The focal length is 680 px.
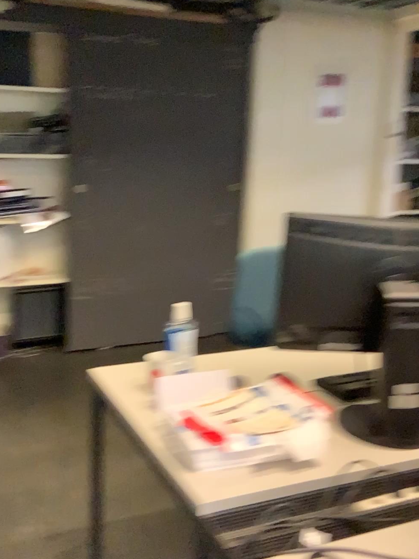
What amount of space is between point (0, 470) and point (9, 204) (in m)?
1.83

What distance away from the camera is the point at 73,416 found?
3.47 metres

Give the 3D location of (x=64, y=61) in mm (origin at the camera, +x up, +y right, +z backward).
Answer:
(1329, -889, -4057)

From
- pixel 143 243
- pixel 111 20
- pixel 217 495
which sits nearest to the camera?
pixel 217 495

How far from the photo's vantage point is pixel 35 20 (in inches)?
159

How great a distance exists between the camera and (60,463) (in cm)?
297

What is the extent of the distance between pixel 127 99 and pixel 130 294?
126cm

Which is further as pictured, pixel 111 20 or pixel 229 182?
pixel 229 182

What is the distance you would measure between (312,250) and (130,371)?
71 cm

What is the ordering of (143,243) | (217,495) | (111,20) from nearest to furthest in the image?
(217,495) < (111,20) < (143,243)

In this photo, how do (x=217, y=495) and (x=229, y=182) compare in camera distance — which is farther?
(x=229, y=182)

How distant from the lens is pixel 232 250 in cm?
478

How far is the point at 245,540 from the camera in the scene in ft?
4.39

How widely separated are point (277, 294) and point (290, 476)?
45 centimetres

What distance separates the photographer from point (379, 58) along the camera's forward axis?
490 centimetres

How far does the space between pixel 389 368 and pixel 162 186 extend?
2.98 meters

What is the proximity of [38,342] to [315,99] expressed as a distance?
2.53m

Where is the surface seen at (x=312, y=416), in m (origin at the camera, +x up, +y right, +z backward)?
(-0.33, 0.25, -1.67)

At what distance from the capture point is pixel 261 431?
159 centimetres

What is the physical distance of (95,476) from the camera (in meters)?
2.24

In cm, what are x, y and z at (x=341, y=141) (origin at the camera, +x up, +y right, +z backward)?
(100, 96, -491)

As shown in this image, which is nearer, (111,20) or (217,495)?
(217,495)

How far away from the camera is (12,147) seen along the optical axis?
4071 millimetres
